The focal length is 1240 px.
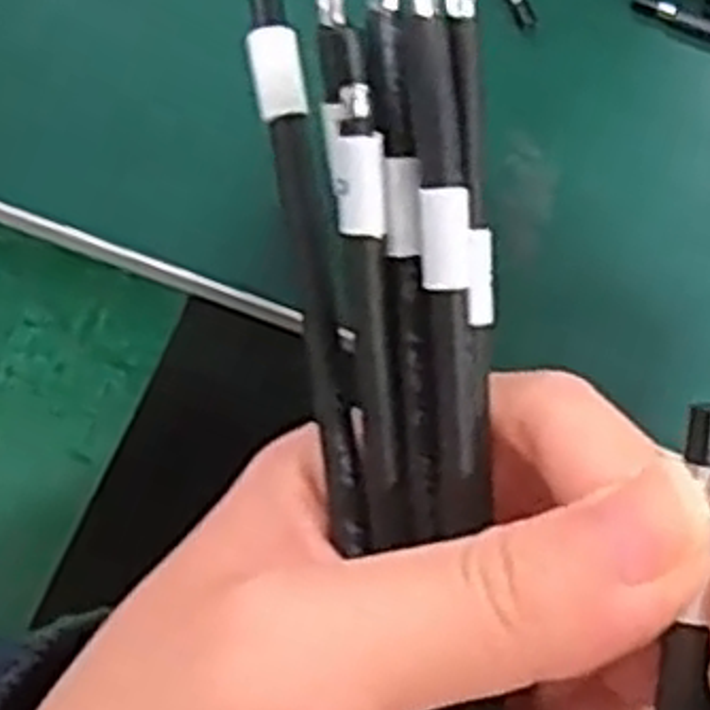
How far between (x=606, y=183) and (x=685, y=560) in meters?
0.188

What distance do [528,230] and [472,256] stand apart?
0.150 metres

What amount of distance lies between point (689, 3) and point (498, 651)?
9.03 inches

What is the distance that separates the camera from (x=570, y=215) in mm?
319

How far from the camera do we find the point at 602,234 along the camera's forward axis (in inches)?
12.55

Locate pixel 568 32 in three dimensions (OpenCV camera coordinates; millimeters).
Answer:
(58, -88, 331)

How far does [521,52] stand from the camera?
329mm

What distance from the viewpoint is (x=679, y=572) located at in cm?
15.0

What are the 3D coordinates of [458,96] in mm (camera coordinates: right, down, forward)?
(14, -36, 169)

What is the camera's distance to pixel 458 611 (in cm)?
15.7

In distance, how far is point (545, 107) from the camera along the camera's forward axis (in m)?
0.326

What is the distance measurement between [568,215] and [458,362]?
0.157 meters

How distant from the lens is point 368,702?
0.520 ft

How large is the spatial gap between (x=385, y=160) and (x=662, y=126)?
17.7 centimetres

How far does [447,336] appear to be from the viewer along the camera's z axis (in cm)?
17.2

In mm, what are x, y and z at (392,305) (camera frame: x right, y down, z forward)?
(5, -7, 175)

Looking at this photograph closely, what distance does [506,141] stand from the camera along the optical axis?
12.69 inches
